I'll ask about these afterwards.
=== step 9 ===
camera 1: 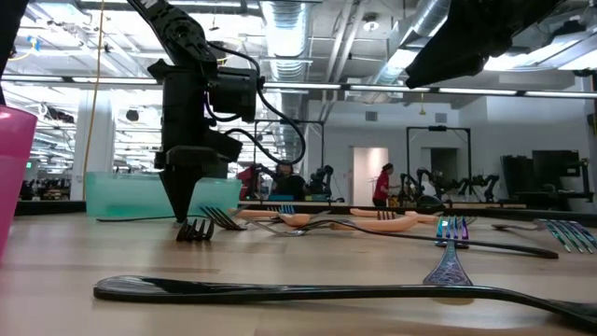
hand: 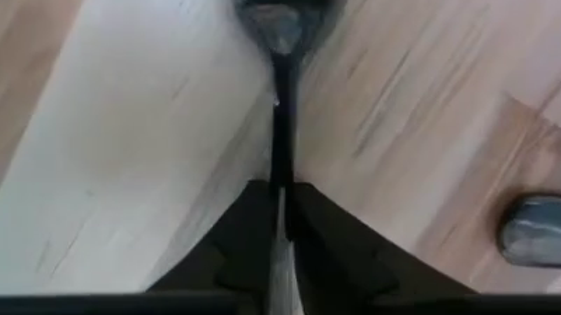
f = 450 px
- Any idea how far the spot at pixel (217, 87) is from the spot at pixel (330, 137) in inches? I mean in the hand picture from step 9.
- around 1.1 inches
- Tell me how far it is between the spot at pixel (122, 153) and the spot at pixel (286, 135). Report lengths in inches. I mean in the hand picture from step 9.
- around 1.5 inches
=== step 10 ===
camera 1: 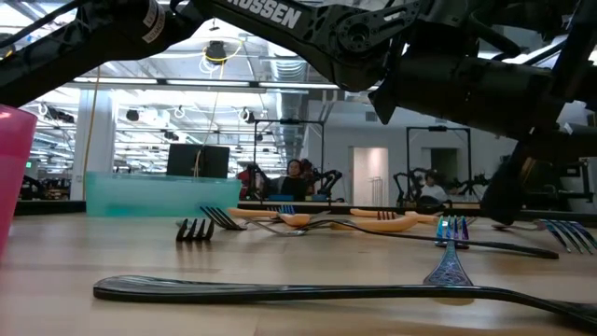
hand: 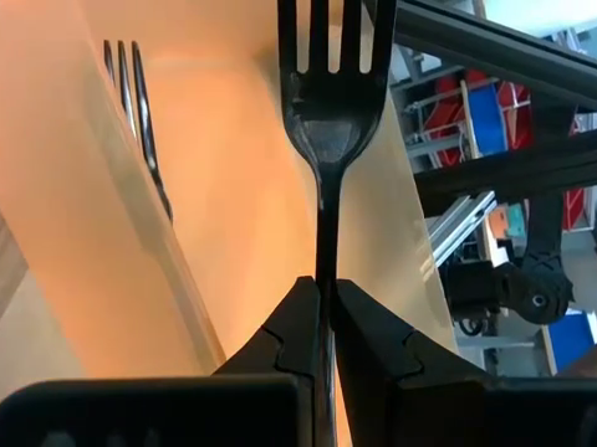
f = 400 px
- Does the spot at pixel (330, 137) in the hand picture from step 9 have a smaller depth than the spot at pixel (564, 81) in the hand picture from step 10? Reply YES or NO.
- YES
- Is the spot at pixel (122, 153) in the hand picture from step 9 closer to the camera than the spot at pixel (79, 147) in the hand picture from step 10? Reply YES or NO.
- YES
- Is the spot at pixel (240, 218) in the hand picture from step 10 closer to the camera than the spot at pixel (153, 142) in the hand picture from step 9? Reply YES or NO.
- NO
